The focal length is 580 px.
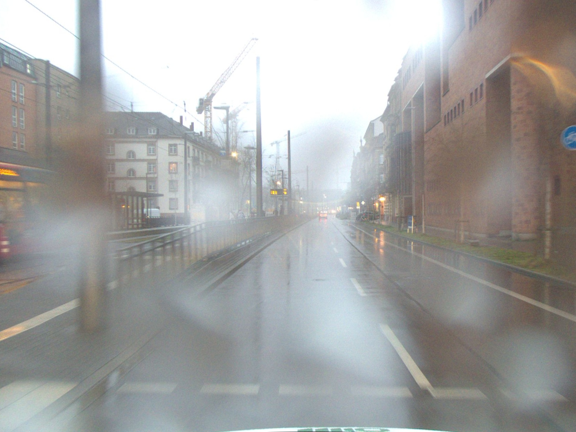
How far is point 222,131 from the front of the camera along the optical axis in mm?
19626

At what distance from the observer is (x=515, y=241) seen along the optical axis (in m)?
27.7

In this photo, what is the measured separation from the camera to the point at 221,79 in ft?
63.7

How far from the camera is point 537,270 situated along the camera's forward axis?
15819mm

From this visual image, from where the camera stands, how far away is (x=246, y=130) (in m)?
19.7

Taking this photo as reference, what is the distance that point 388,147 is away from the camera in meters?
74.8

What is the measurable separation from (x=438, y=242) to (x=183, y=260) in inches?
864

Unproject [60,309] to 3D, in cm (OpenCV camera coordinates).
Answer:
(-353, 138, 920)

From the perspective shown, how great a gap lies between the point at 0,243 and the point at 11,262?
1.87ft

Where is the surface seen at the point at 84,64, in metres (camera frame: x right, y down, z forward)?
(-2.61, -1.84, 7.56)

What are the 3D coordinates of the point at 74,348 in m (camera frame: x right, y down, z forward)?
(-2.44, 1.45, 6.78)

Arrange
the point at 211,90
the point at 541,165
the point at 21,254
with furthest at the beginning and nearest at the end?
the point at 541,165 → the point at 211,90 → the point at 21,254

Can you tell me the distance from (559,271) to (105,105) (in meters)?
12.8

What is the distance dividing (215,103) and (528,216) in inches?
644

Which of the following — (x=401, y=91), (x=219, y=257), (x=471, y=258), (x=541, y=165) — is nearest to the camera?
(x=219, y=257)

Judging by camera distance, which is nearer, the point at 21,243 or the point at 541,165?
the point at 21,243

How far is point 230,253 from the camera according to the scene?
17995 millimetres

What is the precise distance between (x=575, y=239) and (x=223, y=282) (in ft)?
29.4

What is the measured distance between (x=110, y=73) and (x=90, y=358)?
11.1ft

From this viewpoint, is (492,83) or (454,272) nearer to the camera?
(454,272)

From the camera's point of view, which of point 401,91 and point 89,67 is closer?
point 89,67

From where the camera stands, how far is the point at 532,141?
2737 centimetres

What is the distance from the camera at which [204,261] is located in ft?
48.0
